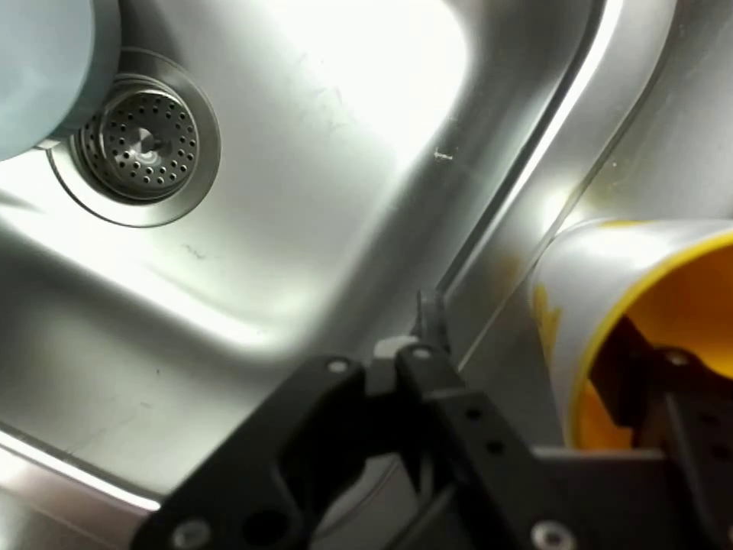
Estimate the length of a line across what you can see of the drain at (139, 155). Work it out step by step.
Actual span ≈ 11.5 cm
Opposite edges: (96, 214), (193, 84)
Span in the image = √((193 - 96)² + (214 - 84)²) = 162 px
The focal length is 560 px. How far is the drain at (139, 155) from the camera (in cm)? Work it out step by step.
Distance from the camera = focal length × actual span / span in the image = 560 × 11.5 / 162 = 39.8 cm
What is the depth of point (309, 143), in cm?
38.0
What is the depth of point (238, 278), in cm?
40.0
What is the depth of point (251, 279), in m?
0.400
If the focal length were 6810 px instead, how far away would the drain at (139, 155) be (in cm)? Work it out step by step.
Distance from the camera = focal length × actual span / span in the image = 6810 × 11.5 / 162 = 483.4 cm
